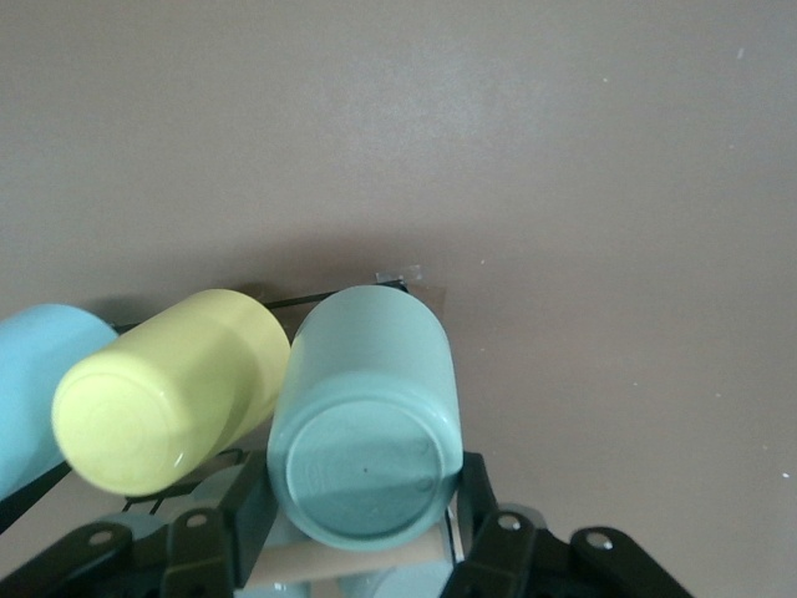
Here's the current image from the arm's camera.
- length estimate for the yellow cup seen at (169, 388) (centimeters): 9.8
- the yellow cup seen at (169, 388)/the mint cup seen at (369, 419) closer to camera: mint cup
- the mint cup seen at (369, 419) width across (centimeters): 5.6
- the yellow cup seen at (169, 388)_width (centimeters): 5.8
